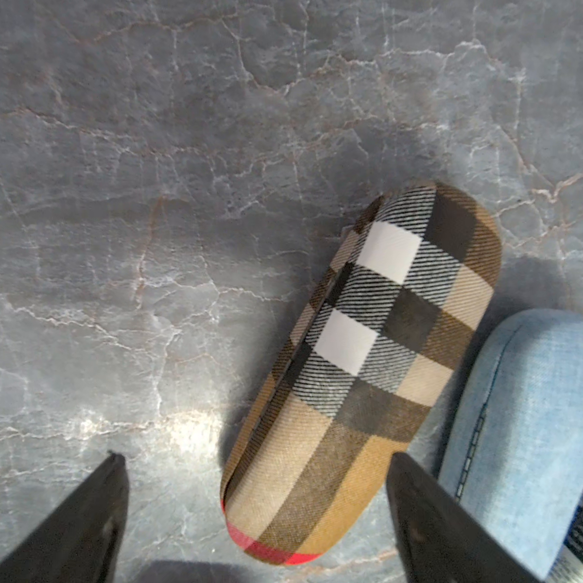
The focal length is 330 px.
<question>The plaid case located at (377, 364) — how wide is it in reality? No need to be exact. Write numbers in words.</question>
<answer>six centimetres</answer>
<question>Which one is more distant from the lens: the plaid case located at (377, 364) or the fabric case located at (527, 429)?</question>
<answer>the fabric case</answer>
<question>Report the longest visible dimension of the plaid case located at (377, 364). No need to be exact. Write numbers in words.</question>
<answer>fifteen centimetres</answer>
